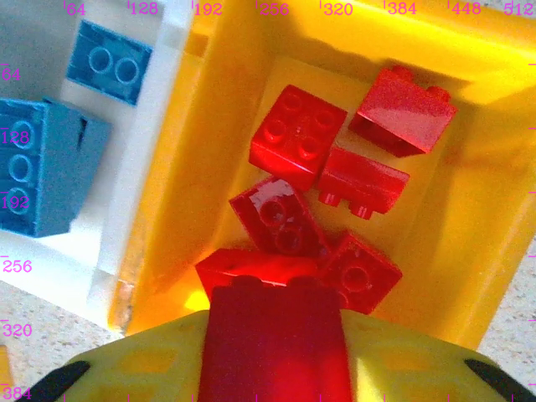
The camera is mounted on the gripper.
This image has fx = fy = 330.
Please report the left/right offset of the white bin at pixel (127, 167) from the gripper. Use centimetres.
Left by 5.1 cm
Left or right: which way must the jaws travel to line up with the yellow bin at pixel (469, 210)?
Right
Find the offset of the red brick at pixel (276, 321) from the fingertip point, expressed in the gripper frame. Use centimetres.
Right by 0.0 cm, then up by 1.5 cm, then back by 1.3 cm
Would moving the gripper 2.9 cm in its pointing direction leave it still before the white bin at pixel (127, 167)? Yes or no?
Yes
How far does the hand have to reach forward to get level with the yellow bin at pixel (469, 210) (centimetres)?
About 3.9 cm
